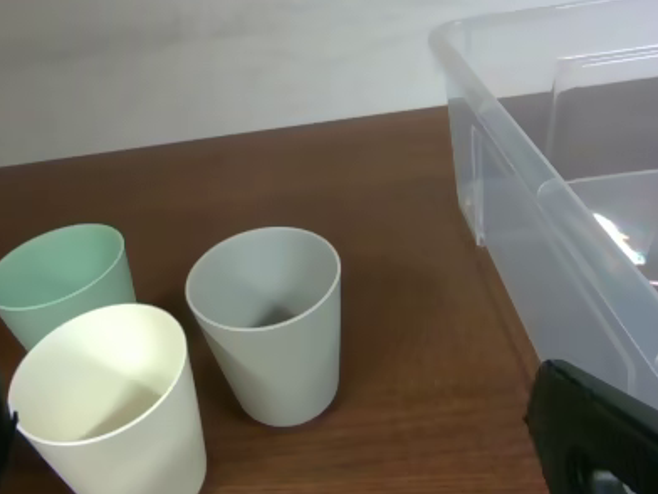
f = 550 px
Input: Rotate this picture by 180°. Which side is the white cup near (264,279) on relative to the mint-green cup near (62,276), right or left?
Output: left
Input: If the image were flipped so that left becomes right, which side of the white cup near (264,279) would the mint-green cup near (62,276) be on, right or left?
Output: right
